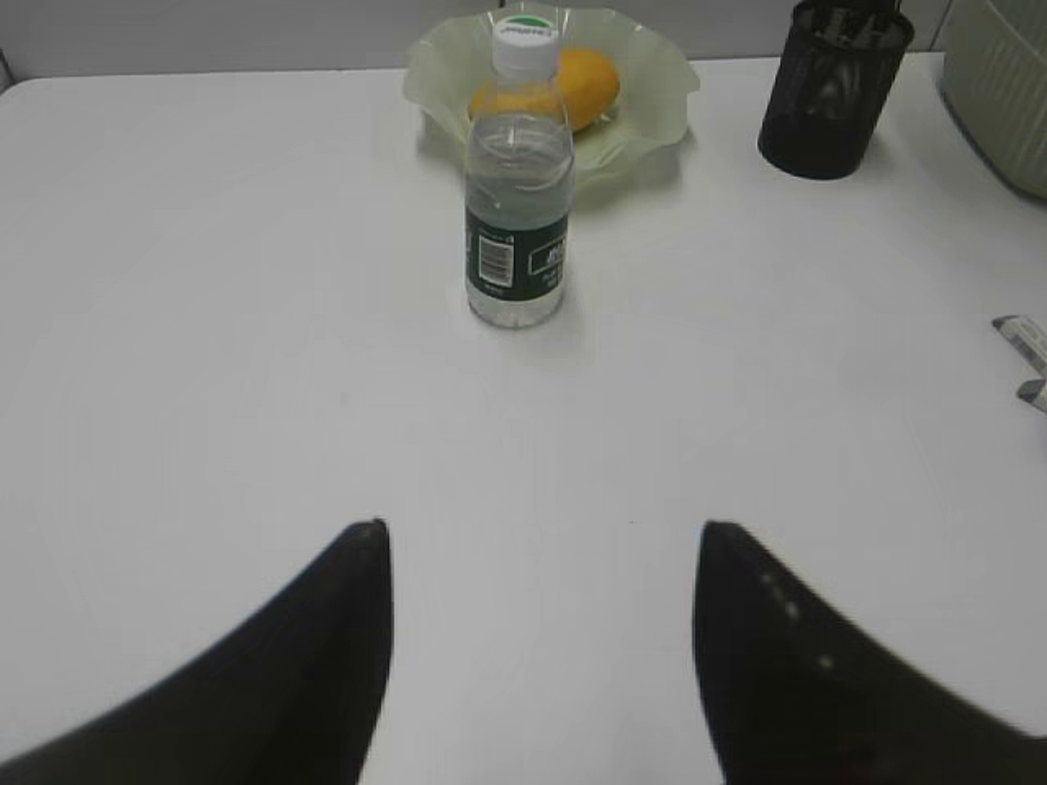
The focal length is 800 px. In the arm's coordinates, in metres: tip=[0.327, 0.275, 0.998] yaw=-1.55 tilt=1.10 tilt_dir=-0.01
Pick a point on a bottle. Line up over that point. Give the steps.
Bottle: at (521, 146)
Going straight down, the gripper lands: below the picture
Error right in the picture ≈ -0.001 m
Error up in the picture ≈ 0.284 m
Picture right, in the arm's axes = (cos(yaw), sin(yaw)) = (cos(-1.55), sin(-1.55)) = (0.021, -1.000)
Picture up, in the arm's axes = (-sin(yaw), cos(yaw)) = (1.000, 0.021)
Move = error right × picture right + error up × picture up = -0.001 × (0.021, -1.000) + 0.284 × (1.000, 0.021) = (0.284, 0.007) m
New position = tip + move = (0.327, 0.275) + (0.284, 0.007) = (0.611, 0.282) m
Distance to move = √(0.284² + 0.007²) = 0.284 m
Lined up before the move (within 0.02 m)? 0.284 ≥ 0.02, so no
